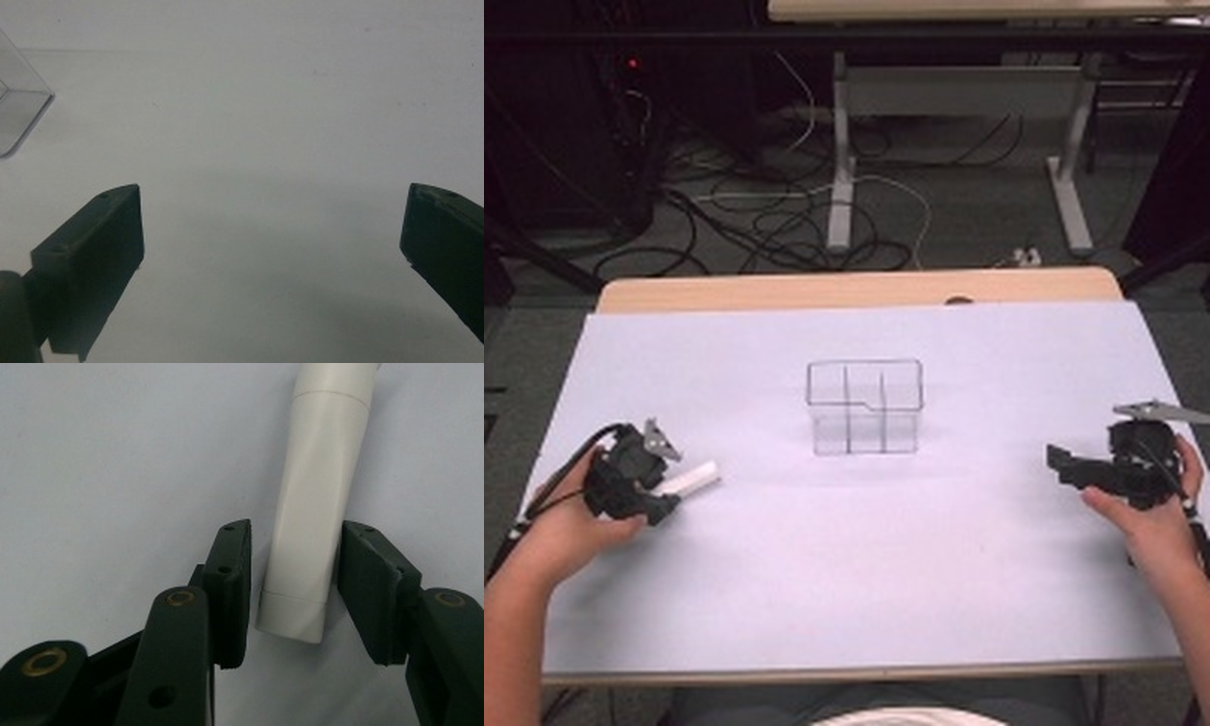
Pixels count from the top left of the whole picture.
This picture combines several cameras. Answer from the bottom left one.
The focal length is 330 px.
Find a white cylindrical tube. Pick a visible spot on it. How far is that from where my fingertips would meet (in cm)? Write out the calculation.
Where the fingertips would meet: at (303, 550), depth ≈ 11.2 cm
White cylindrical tube: at (320, 505), depth ≈ 9.1 cm
Ahead = object depth − fingertip depth = 9.1 − 11.2 = -2.1 cm
Right of the fingertips ≈ 0.3 cm
Down from the fingertips ≈ -1.3 cm
Total distance = √(ahead² + right² + down²) = √((-2.1)² + 0.3² + (-1.3)²) = 2.5 cm
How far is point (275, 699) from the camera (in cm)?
11.4
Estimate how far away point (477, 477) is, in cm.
10.8
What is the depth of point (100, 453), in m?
0.134
